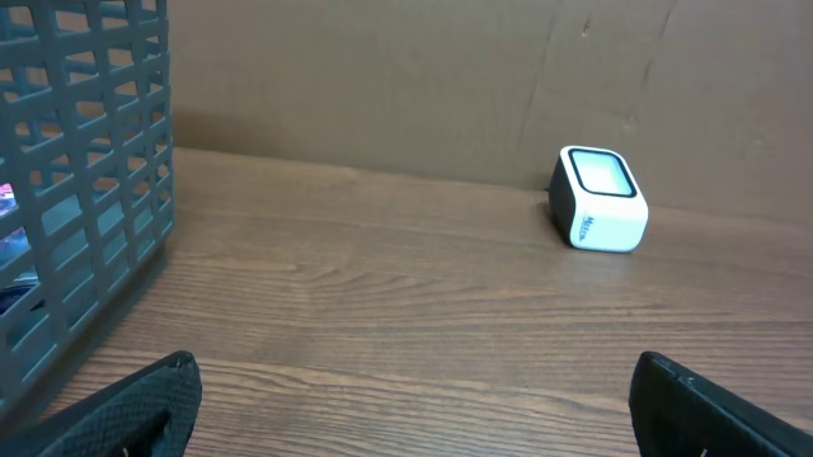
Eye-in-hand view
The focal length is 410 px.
The sideways correction needed to align the end effector with the small box seen at 600,210 is 21.7 centimeters to the right.
Compared with the fingertips, the grey basket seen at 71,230 sits off to the side by 18.1 centimeters to the left.
The approach-axis offset between the TCP and the grey basket is 12.6 centimeters.
The small box seen at 600,210 lies ahead of the gripper tips, along the gripper axis, by 35.9 centimeters.
